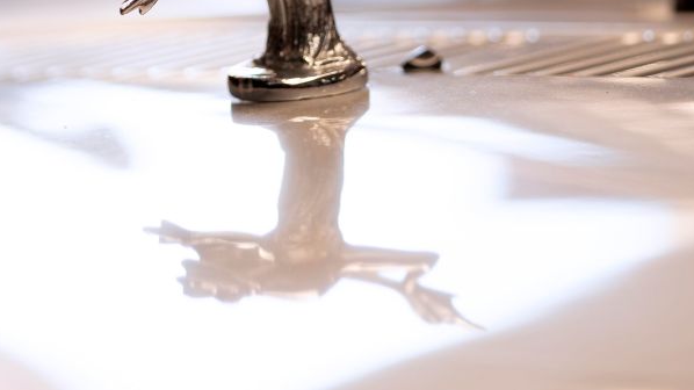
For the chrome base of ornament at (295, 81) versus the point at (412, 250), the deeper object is the chrome base of ornament at (295, 81).
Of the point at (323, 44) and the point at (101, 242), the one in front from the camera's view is the point at (101, 242).
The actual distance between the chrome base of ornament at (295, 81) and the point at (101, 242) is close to 0.121 meters.
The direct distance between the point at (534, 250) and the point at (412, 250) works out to 0.028 meters.
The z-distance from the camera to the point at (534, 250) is 0.452 meters.
